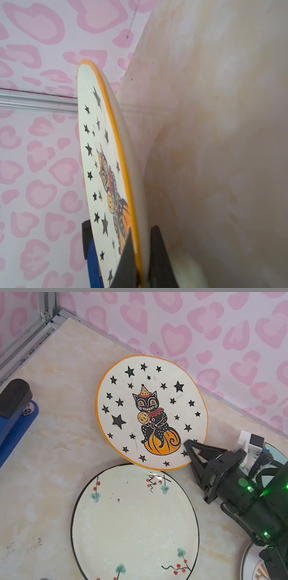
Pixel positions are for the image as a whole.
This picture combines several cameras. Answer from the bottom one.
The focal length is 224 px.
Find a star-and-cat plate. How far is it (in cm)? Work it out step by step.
Location: (150, 411)
Opposite edges: (103, 376), (188, 439)
Apparent size = √((188 - 103)² + (439 - 376)²) = 106 px
True size ≈ 19.0 cm
Depth = focal length × true size / apparent size = 224 × 19.0 / 106 = 40.2 cm
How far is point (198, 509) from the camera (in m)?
0.415
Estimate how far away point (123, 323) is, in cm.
52.3
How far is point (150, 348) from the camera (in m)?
0.552
